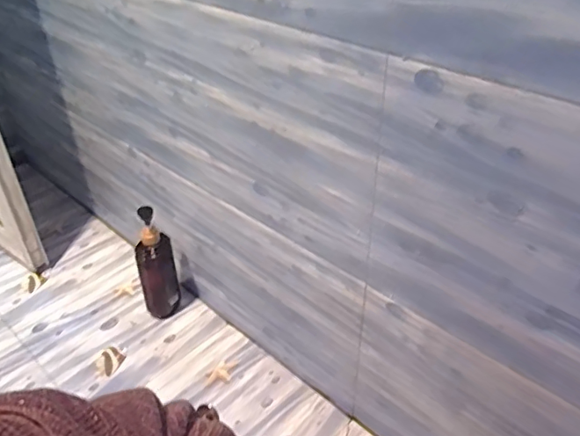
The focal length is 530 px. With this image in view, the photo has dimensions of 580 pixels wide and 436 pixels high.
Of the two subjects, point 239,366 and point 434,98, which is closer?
point 434,98

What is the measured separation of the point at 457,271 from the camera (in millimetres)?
560

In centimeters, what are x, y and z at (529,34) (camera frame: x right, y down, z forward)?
(18.6, -14.2, 40.7)

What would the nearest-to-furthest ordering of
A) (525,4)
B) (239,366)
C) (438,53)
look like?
(525,4), (438,53), (239,366)

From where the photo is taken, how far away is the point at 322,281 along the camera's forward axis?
0.747m

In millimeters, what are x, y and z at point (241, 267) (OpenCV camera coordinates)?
(-84, 86, 907)

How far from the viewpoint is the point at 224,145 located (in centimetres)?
76.6

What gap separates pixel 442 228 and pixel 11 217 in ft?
2.867

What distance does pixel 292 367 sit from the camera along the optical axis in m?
0.926

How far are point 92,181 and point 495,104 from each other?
1.030 metres

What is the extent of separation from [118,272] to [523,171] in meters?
0.896

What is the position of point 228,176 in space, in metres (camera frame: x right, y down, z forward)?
(-0.094, -0.064, 0.807)

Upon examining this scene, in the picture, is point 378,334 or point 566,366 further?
point 378,334

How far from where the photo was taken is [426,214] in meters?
0.558

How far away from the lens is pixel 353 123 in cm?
57.3

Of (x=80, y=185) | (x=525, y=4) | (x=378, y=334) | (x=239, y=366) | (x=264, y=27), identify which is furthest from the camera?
(x=80, y=185)

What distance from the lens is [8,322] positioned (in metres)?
1.023

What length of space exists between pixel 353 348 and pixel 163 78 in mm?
492

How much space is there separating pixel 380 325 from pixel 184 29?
0.474m

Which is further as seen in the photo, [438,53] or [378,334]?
[378,334]

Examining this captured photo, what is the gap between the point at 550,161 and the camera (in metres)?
0.436

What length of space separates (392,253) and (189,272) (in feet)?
1.865

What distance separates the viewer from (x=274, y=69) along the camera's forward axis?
24.59 inches
